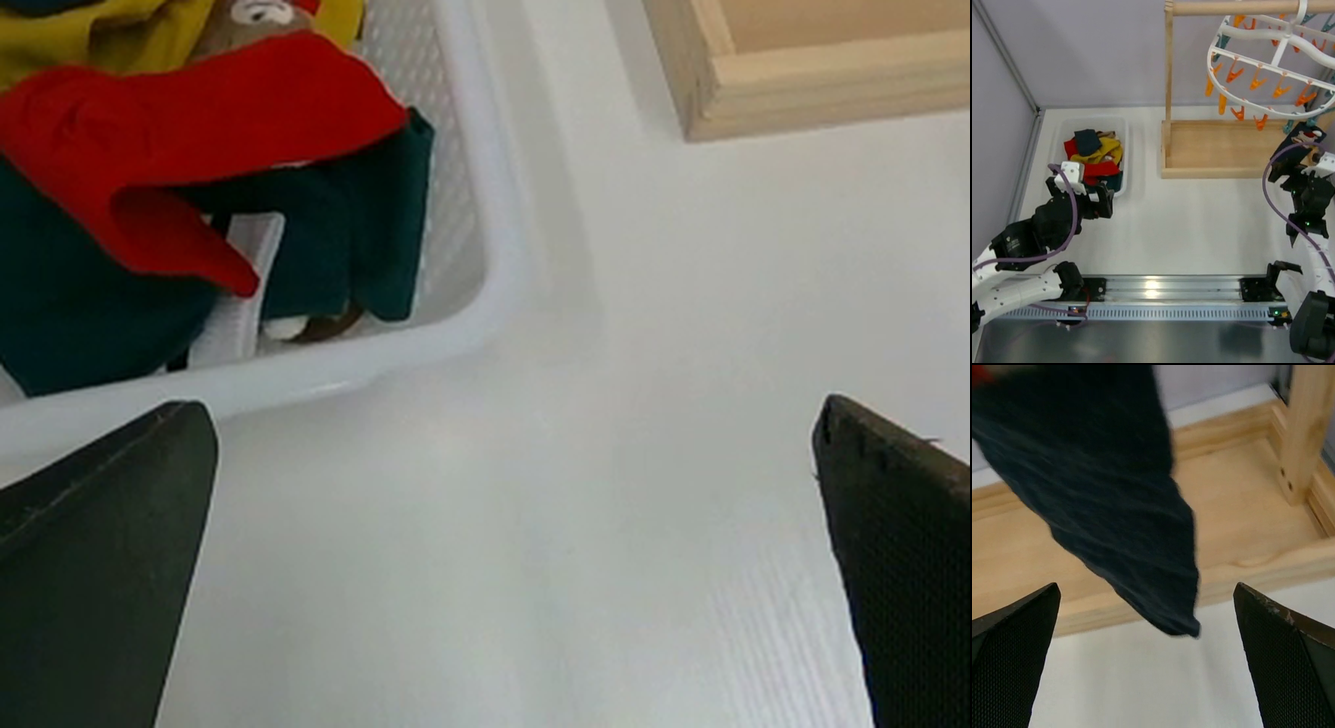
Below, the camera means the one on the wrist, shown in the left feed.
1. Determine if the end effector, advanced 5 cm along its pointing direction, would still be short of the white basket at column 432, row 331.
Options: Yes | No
Yes
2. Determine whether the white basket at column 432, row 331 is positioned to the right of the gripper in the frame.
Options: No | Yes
No
